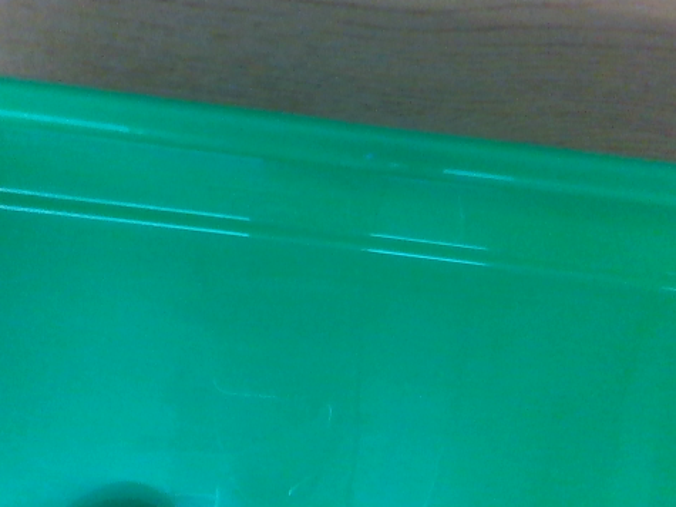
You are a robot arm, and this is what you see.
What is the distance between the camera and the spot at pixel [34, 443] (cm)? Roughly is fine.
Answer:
around 35 centimetres
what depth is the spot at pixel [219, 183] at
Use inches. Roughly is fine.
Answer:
around 11 inches
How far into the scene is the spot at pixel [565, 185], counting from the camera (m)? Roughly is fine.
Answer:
around 0.23 metres
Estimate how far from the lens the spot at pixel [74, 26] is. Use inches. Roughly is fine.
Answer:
around 14 inches
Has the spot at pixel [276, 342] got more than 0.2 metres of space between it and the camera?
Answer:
yes
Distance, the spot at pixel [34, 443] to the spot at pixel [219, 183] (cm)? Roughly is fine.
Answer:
around 15 centimetres
